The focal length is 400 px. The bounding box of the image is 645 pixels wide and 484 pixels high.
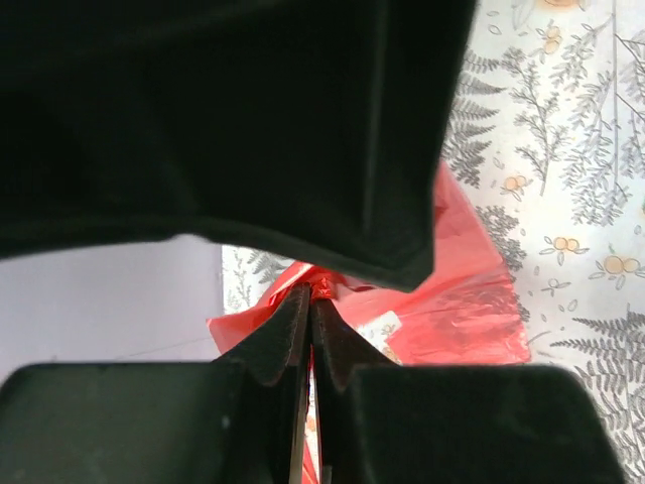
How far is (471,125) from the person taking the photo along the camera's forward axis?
0.34 meters

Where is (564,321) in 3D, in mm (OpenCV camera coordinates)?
(196, 59, 306)

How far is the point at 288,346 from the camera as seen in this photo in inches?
3.41

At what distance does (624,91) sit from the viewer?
0.887 feet

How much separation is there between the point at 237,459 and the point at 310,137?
4.8 cm

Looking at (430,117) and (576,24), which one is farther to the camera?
(576,24)

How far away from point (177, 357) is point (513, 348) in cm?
47.4

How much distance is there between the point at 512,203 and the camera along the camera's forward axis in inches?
12.85

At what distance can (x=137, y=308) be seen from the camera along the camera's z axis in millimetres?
560

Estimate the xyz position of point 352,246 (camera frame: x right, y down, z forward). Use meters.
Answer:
(0.008, 0.000, 0.082)

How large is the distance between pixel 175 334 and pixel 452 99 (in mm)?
598

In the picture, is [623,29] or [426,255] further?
[623,29]

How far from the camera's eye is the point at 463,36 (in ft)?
0.23

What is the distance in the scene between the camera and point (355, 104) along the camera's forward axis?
2.62 inches

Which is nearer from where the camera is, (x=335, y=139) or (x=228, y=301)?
(x=335, y=139)

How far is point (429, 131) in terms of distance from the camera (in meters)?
0.08

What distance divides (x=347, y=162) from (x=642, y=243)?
0.30 m
